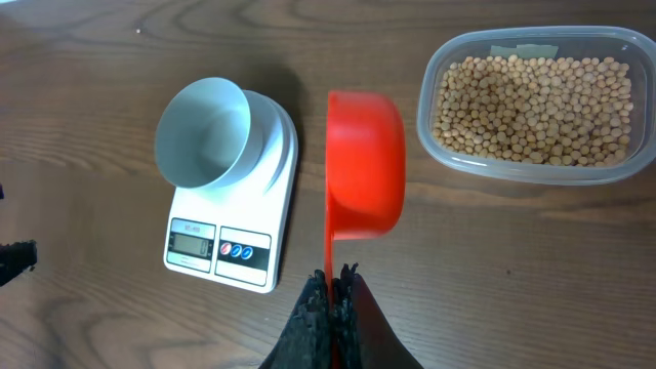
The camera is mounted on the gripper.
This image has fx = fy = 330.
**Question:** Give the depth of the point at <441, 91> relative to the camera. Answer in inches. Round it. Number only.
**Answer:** 11

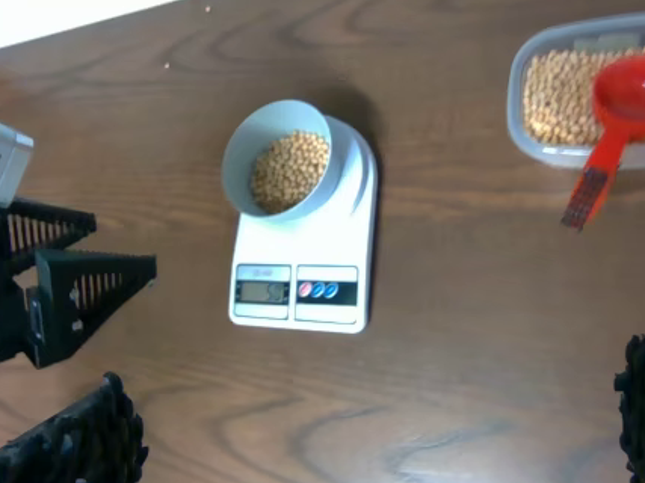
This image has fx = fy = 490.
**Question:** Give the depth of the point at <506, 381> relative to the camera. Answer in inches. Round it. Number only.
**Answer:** 16

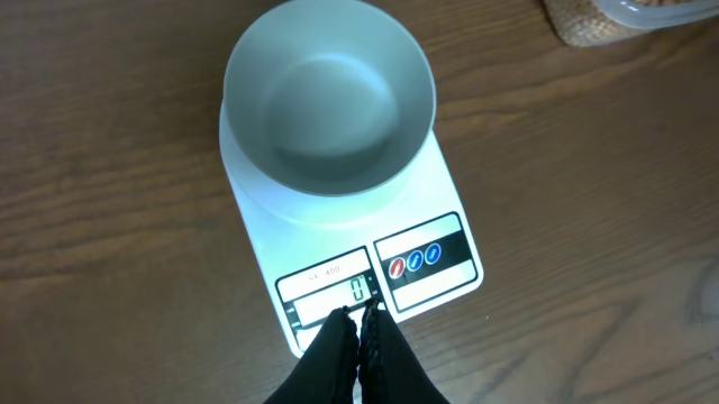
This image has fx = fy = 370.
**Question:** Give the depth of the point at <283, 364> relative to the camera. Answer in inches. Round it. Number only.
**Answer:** 10

